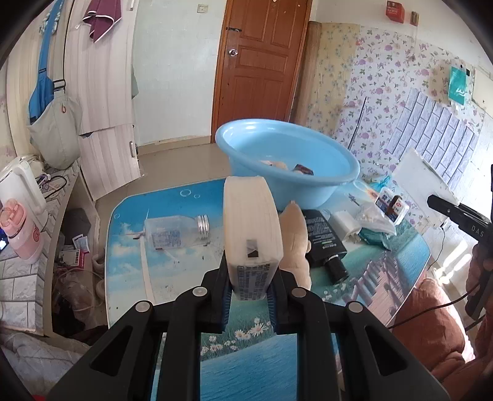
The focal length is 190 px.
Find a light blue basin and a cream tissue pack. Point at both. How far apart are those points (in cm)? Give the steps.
Light blue basin: at (249, 142), depth ~ 37.0 cm
Cream tissue pack: at (250, 219), depth ~ 7.3 cm
Difference in the image plane ~ 13.5 cm
Depth difference = 37.0 - 7.3 = 29.7 cm
Distance = sqrt(difference in the image plane**2 + depth difference**2) = sqrt(13.5**2 + 29.7**2) = 32.6 cm
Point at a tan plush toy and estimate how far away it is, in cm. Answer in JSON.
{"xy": [296, 245], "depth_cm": 19.1}
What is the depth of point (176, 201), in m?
0.293
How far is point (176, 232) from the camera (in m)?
0.212
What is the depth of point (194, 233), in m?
0.221
